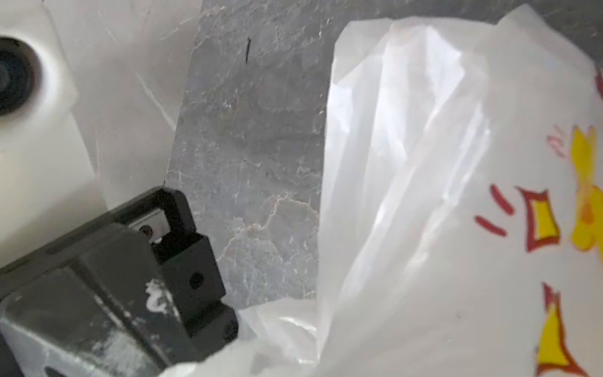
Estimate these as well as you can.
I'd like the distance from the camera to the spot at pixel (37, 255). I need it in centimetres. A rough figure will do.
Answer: 15
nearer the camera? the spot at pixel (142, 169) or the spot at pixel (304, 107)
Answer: spot at pixel (304, 107)
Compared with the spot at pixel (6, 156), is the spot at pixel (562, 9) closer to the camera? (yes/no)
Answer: no
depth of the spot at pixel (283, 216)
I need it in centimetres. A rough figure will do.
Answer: 46
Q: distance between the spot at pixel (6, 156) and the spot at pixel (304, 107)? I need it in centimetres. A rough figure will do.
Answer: 34
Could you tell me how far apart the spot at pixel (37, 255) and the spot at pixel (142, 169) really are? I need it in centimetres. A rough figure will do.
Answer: 62
